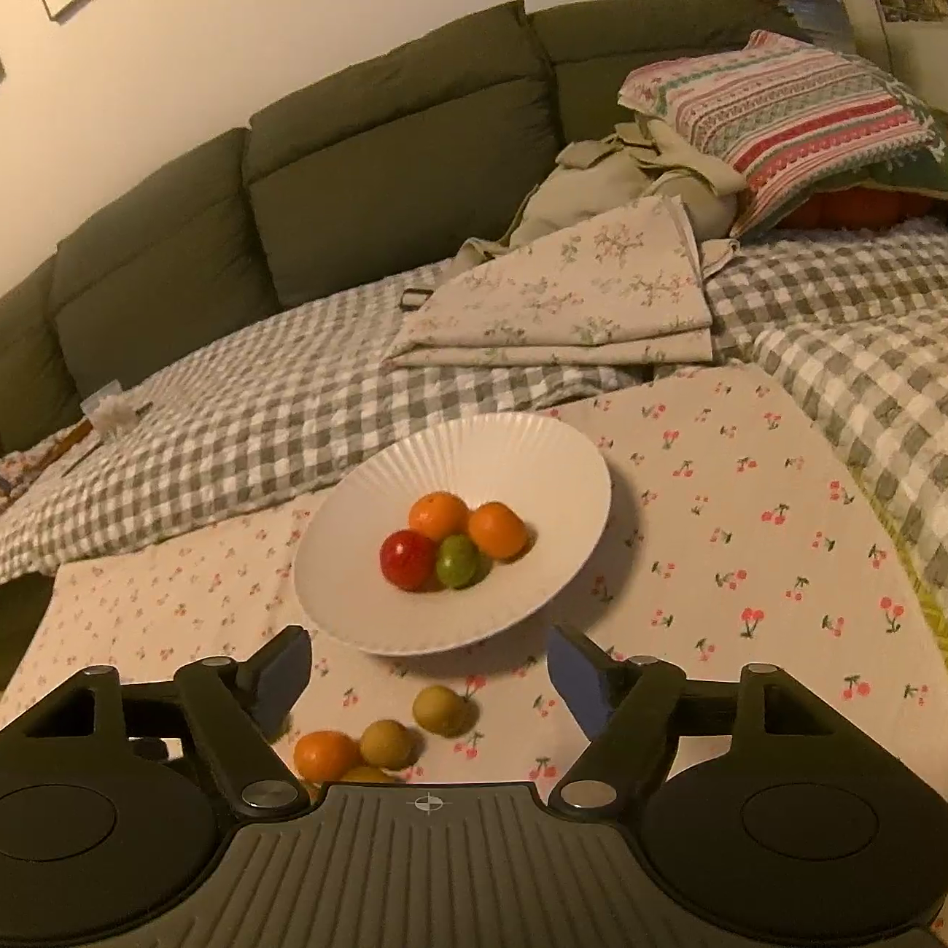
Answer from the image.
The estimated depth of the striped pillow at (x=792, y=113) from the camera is 0.365 metres.
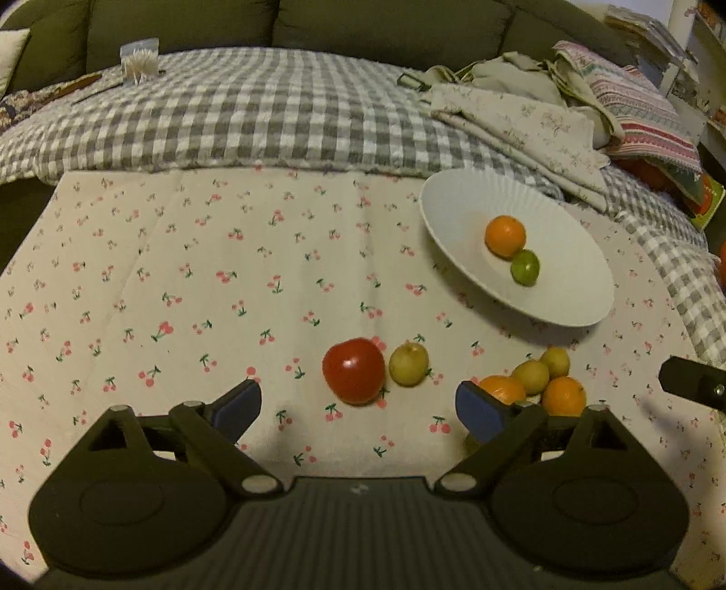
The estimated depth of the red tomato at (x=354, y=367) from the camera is 0.190 metres.
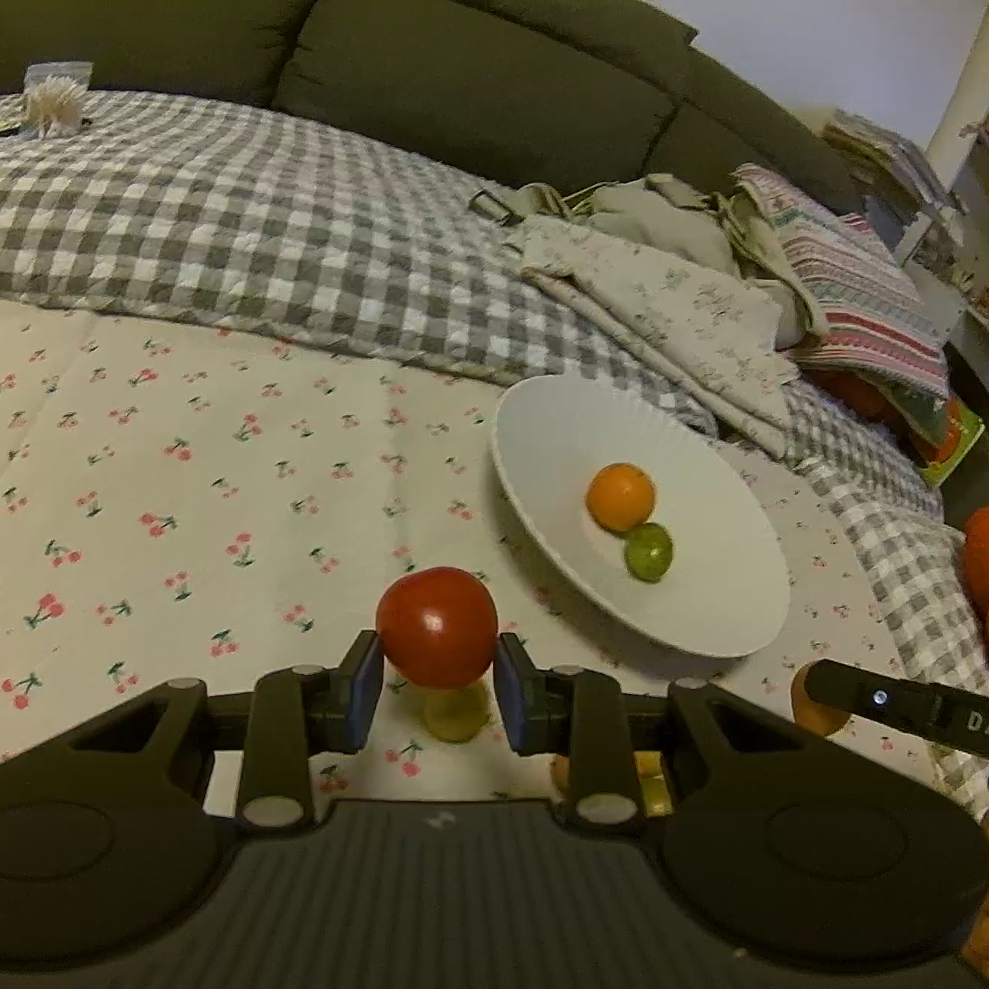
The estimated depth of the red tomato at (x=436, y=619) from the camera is 0.149 metres.
